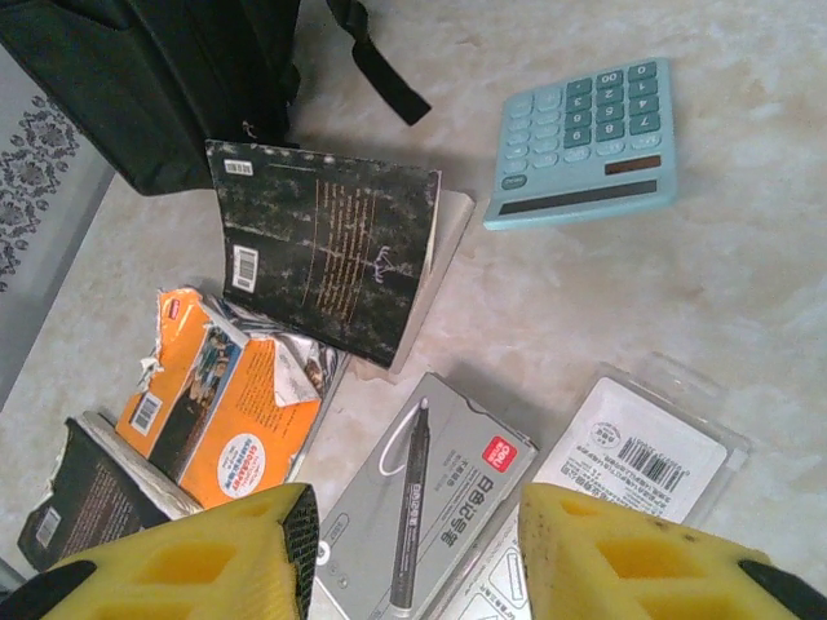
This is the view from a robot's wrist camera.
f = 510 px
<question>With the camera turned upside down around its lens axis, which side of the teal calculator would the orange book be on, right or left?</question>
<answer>Right.</answer>
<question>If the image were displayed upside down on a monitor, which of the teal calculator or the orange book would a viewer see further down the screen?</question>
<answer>The teal calculator.</answer>
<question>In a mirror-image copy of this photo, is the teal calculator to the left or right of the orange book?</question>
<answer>Left.</answer>
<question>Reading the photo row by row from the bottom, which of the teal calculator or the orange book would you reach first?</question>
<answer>The orange book.</answer>
